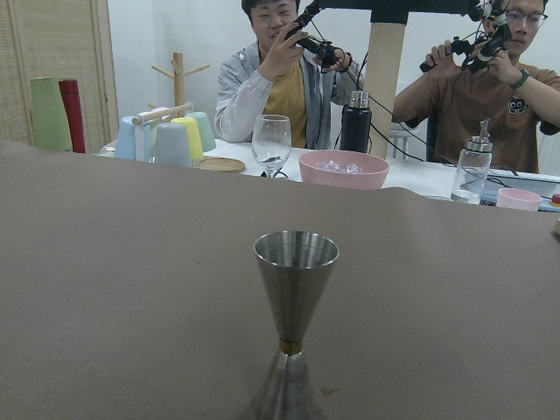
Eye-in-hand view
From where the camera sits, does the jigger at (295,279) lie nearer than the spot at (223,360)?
Yes

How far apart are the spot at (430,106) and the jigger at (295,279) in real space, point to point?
157.1 cm

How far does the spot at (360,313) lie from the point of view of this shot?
36.3 cm

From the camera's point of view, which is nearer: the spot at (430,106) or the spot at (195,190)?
The spot at (195,190)

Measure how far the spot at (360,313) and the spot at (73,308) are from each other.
25.0 cm

